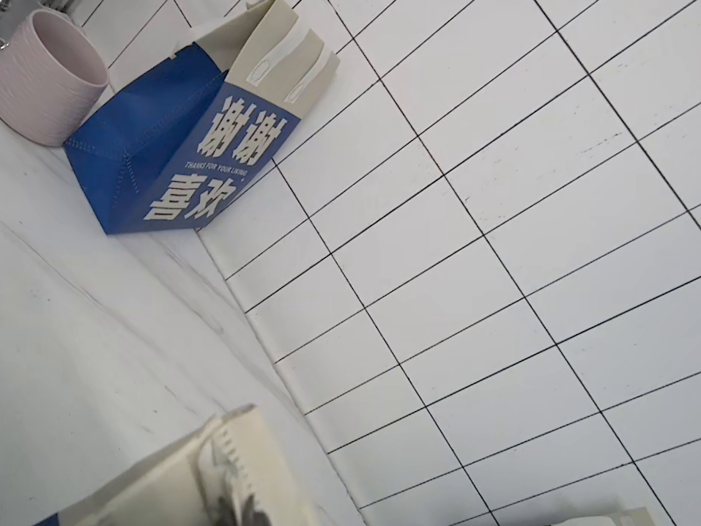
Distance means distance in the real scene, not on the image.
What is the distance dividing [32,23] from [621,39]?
57.7 cm

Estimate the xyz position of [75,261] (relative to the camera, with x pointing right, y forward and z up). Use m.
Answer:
(-0.264, 0.426, 0.002)

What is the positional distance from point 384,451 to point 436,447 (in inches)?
2.62

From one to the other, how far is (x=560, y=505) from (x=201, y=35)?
0.624 m

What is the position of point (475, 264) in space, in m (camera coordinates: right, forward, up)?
(0.136, 0.618, -0.001)

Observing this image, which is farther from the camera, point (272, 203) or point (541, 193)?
point (272, 203)

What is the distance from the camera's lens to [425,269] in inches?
24.81

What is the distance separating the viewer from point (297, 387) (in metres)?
0.687

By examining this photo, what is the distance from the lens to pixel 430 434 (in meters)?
0.657

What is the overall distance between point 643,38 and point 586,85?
0.058 metres

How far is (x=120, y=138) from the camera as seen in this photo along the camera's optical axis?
0.462 metres

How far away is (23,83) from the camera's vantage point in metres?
0.414

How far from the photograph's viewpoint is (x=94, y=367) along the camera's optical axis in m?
0.385

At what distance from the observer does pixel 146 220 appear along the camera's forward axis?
50.9 cm

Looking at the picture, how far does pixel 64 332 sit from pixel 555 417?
0.539 meters

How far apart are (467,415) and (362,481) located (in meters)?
0.167

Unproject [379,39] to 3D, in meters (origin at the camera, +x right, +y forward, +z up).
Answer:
(0.027, 0.601, 0.247)

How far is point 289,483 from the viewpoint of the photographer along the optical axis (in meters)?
0.110

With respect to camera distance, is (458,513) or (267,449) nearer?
(267,449)

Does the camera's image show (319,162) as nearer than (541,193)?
No

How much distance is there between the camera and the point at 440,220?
2.025ft

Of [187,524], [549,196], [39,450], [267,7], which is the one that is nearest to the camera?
[187,524]

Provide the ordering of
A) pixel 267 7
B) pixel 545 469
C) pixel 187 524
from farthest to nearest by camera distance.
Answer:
pixel 545 469 > pixel 267 7 > pixel 187 524
